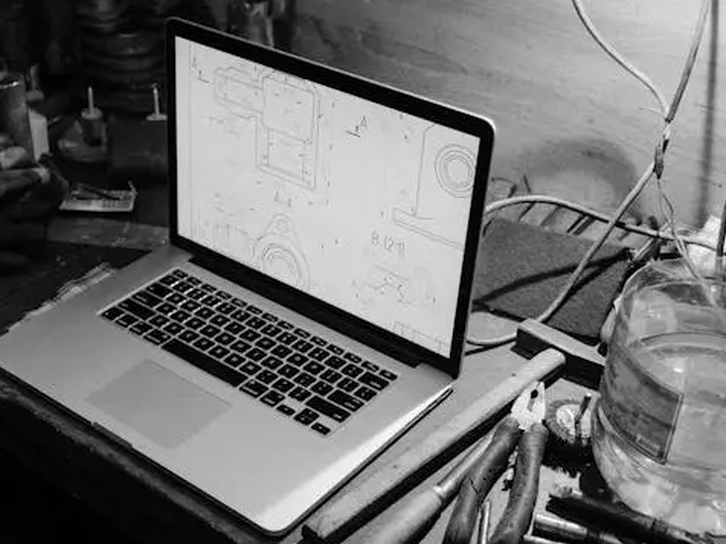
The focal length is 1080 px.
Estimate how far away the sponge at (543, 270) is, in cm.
125.8
